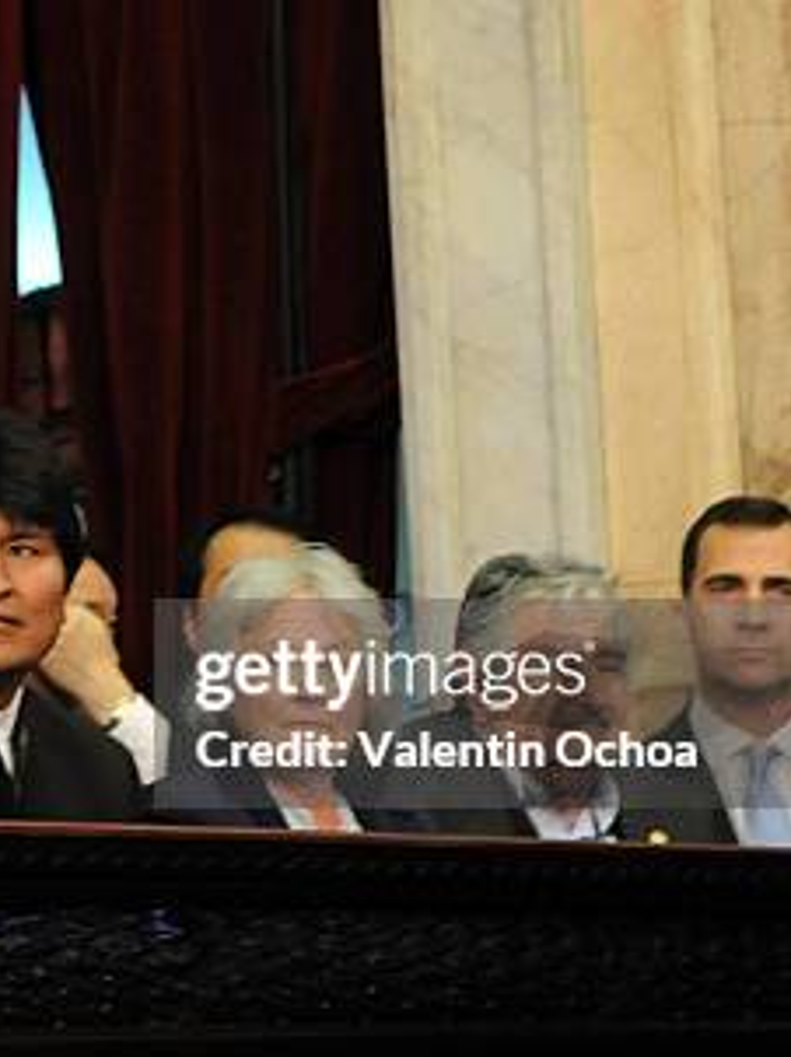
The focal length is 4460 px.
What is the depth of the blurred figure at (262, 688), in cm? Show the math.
Edges: (303, 543), (303, 830)
Real size: about 28.4 cm
Apparent size = 830 - 543 = 287 px
Depth = focal length * real size / apparent size = 4460 * 28.4 / 287 = 441.3 cm
